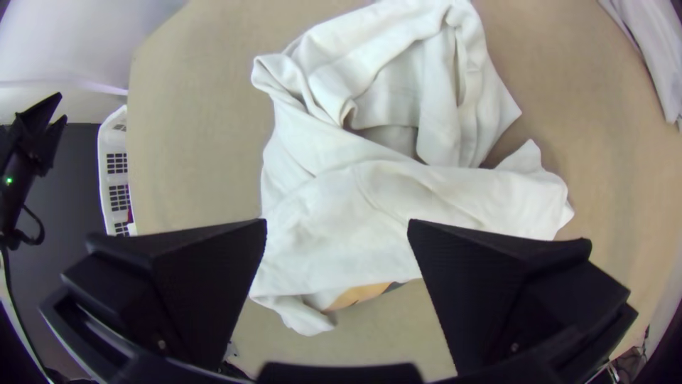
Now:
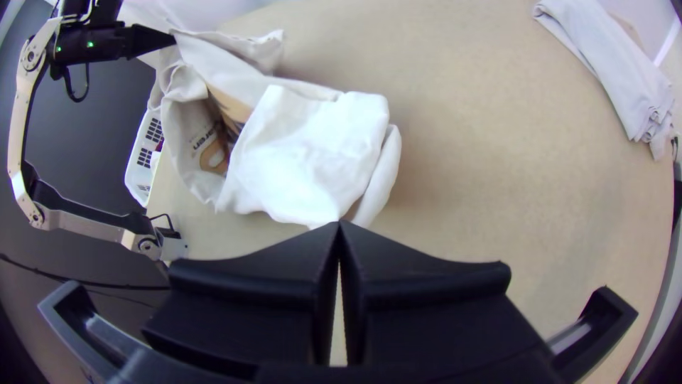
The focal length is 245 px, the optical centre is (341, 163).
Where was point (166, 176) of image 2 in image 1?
hidden
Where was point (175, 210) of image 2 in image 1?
hidden
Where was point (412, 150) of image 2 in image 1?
hidden
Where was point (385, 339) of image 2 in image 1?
on the gripper
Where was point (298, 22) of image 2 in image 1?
[235, 20]
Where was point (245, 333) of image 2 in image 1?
on the gripper
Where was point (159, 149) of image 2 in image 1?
[131, 217]
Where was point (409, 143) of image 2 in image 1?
hidden
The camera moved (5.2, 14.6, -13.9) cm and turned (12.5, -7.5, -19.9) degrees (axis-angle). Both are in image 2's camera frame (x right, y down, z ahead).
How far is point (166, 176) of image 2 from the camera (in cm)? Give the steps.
Match in image 1: hidden, so can't triangulate
Estimated depth ~ 56.3 cm
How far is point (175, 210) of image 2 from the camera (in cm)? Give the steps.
Match in image 1: hidden, so can't triangulate
Estimated depth ~ 49.8 cm
